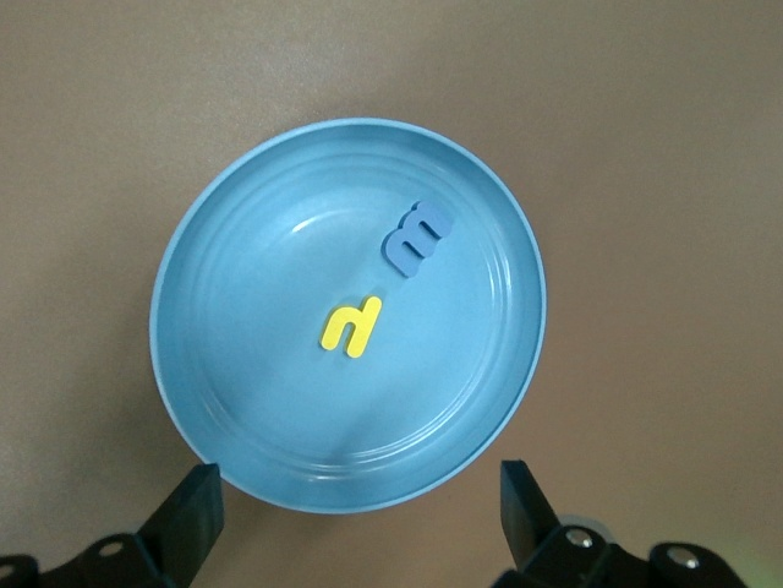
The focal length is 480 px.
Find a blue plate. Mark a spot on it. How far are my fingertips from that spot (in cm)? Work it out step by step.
Where the fingertips would meet: pixel (362, 468), depth ~ 16.4 cm
Blue plate: pixel (246, 221), depth ~ 22.1 cm
Ahead = object depth - fingertip depth = 22.1 - 16.4 = 5.7 cm
Right of the fingertips ~ -5.8 cm
Down from the fingertips ~ -9.5 cm
Distance = sqrt(ahead**2 + right**2 + down**2) = sqrt(5.7**2 + (-5.8)**2 + (-9.5)**2) = 12.5 cm
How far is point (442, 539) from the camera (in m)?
0.30
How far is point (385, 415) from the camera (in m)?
0.26
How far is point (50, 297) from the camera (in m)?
0.21
